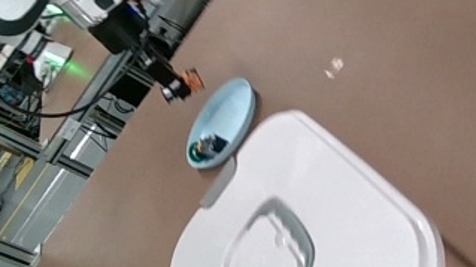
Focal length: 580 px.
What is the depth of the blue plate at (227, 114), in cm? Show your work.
Real size ≈ 17.8 cm
Opposite edges: (194, 166), (249, 84)
Apparent size = √((249 − 194)² + (166 − 84)²) = 99 px
Depth = focal length × real size ÷ apparent size = 580 × 17.8 ÷ 99 = 104.3 cm
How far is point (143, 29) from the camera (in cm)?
85.8
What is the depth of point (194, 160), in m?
1.055
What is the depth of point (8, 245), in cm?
149.9
